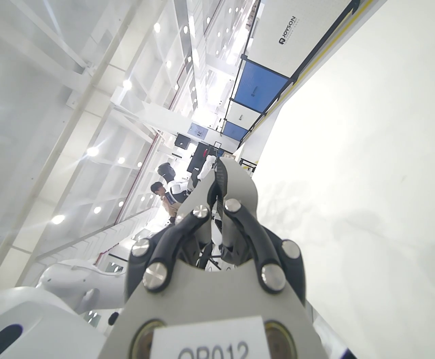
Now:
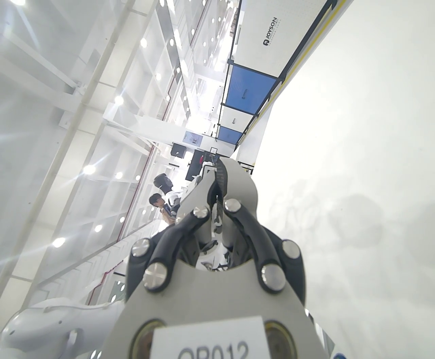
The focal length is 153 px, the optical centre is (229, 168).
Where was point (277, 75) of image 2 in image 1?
[289, 75]
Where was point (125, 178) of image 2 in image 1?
[127, 164]
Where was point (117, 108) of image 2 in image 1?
[125, 93]
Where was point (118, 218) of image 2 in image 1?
[117, 202]
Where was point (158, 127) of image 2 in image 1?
[164, 116]
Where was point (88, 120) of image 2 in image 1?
[95, 102]
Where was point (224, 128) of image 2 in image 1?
[230, 124]
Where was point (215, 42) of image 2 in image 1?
[230, 33]
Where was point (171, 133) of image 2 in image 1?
[177, 123]
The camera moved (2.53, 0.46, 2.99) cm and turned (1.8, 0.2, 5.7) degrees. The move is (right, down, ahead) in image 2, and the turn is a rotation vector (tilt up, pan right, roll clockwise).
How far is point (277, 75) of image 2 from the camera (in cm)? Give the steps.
In image 1: (289, 75)
Lens distortion: small
With the camera's turn undone = (289, 75) rotated by (-1.8, -0.2, -5.7) degrees = (278, 76)
Disparity in x = 278 - 277 = 1 px, too small to triangulate
Depth ~ 242.3 cm
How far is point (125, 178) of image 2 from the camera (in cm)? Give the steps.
In image 1: (127, 164)
Lens distortion: small
With the camera's turn undone = (127, 164) rotated by (-1.8, -0.2, -5.7) degrees = (127, 179)
Disparity in x = 127 - 125 = 2 px, too small to triangulate
Depth ~ 443.7 cm
